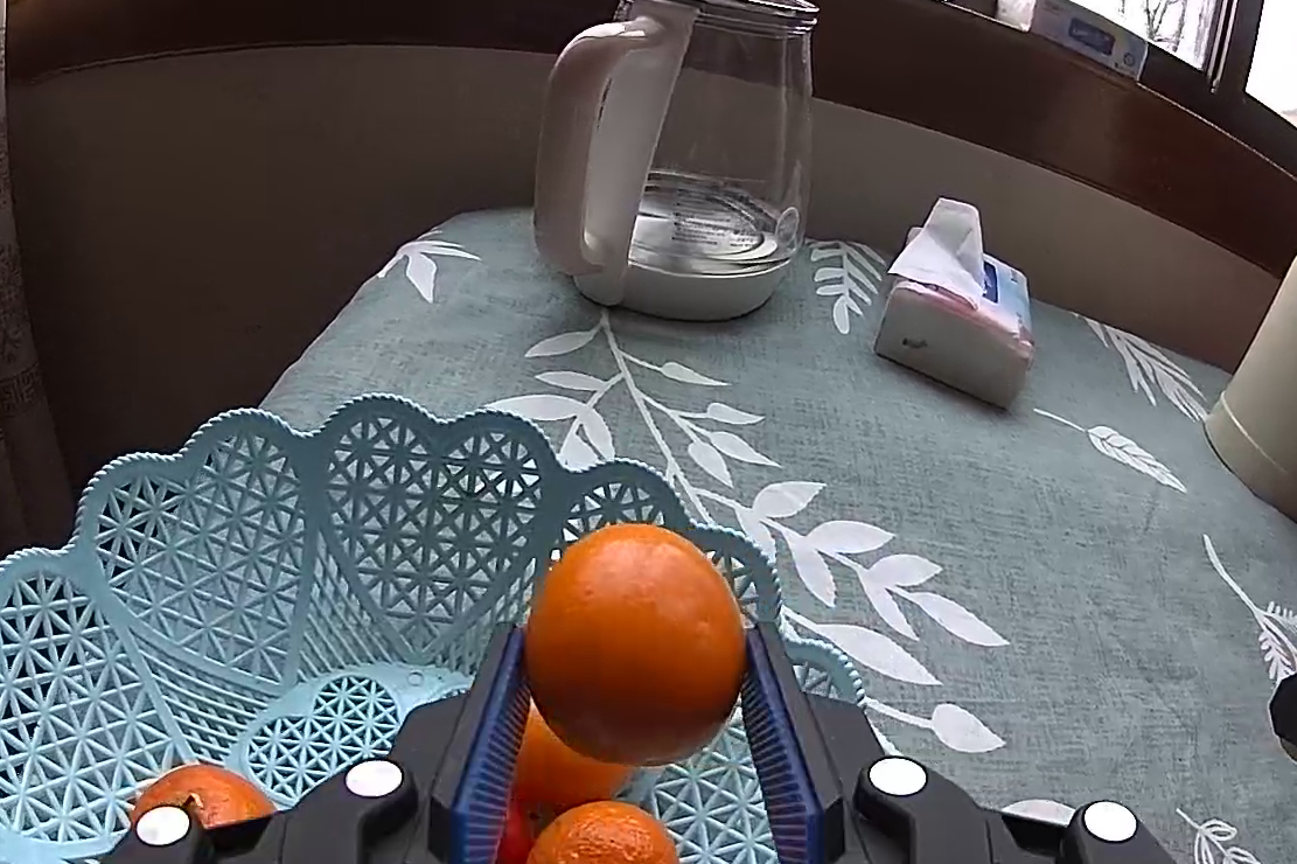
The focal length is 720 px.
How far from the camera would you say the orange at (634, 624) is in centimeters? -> 10.6
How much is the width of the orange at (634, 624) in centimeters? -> 3.5
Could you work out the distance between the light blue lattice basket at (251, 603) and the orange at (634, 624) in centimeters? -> 13.5
